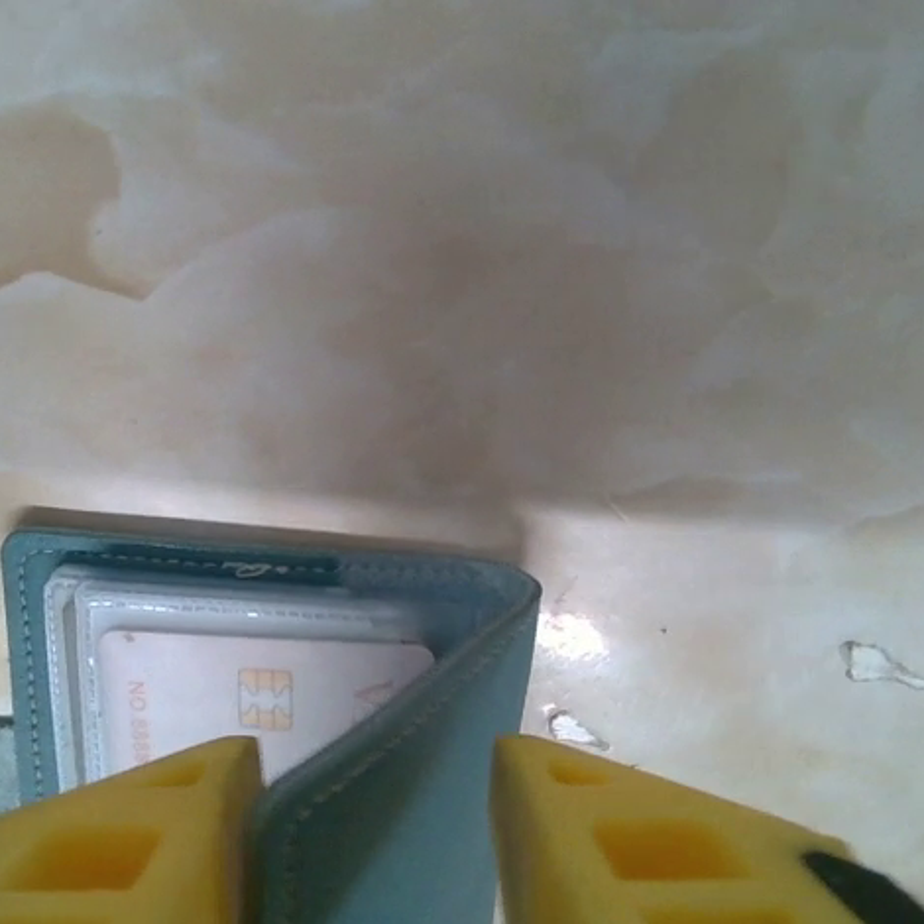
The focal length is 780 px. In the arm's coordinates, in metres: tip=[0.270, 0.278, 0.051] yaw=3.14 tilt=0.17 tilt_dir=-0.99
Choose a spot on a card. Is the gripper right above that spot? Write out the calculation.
Card: at (173, 689)
Going straight down, the gripper lands at: (379, 772)
Offset right in the image ≈ -0.038 m
Offset up in the image ≈ -0.012 m (measured in the arm's xy plane; from this camera angle, the point appears above the landing spot)
Image right, in the arm's axes = (cos(yaw), sin(yaw)) = (cos(3.14), sin(3.14)) = (-1.000, 0.002)
Image up, in the arm's axes = (-sin(yaw), cos(yaw)) = (-0.002, -1.000)
Move = offset right * image right + offset up * image up = -0.038 * (-1.000, 0.002) + (-0.012) * (-0.002, -1.000) = (0.038, 0.012) m
New position = tip + move = (0.270, 0.278) + (0.038, 0.012) = (0.308, 0.290) m
Length of the move = sqrt(0.038^2 + 0.012^2) = 0.040 m
Lined up (within 0.02 m)? 0.040 >= 0.02, so no
